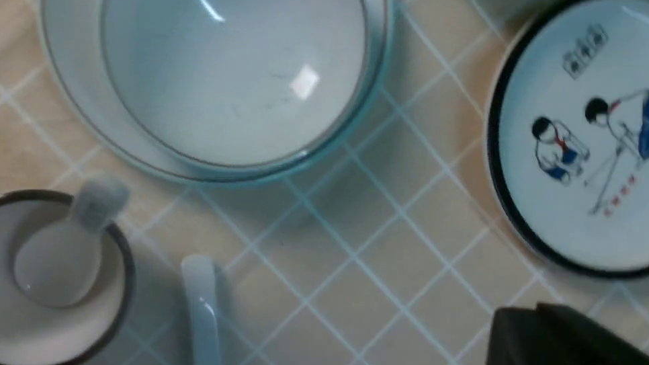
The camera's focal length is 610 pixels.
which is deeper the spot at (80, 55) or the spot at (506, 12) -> the spot at (506, 12)
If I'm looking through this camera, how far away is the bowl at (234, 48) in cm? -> 32.7 cm
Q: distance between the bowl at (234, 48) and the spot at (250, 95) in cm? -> 2.6 cm
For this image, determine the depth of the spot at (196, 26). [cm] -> 32.1 cm
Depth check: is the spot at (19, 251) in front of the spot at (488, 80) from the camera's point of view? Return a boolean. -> true
